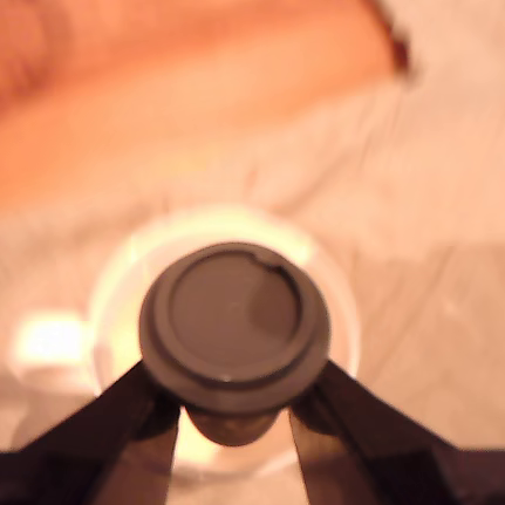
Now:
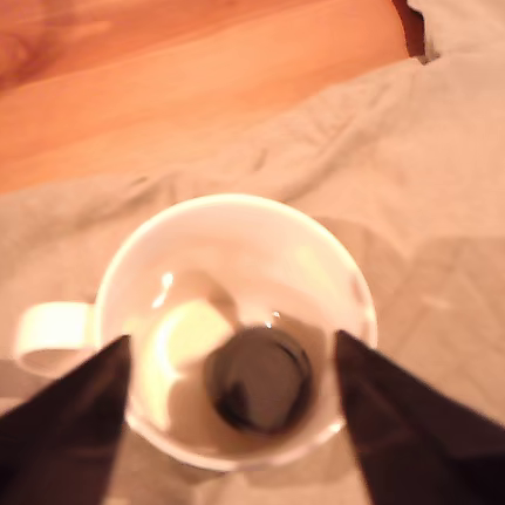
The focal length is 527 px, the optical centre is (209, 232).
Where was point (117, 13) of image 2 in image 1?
[114, 38]
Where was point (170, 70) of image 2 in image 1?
[164, 92]
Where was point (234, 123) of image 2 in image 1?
[227, 142]
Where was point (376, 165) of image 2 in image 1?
[363, 181]
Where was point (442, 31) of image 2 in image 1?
[425, 53]
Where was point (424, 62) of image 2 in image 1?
[408, 83]
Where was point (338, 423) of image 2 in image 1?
moved
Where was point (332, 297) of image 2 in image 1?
hidden
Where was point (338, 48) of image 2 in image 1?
[325, 70]
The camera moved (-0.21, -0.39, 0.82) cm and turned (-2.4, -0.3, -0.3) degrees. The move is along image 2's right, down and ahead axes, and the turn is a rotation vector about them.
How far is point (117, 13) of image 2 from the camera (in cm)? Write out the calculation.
In image 1: (114, 38)
Lens distortion: small
Without the rotation = (114, 38) rotated by (2.4, 0.3, 0.3) degrees = (116, 12)
Parallax in x = 116 - 117 = -1 px, too small to triangulate
Depth by eye ≈ 31.9 cm
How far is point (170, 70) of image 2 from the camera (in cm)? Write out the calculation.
In image 1: (164, 92)
Lens distortion: small
Without the rotation = (164, 92) rotated by (2.4, 0.3, 0.3) degrees = (167, 68)
Parallax in x = 167 - 170 = -3 px, too small to triangulate
Depth by eye ≈ 30.1 cm
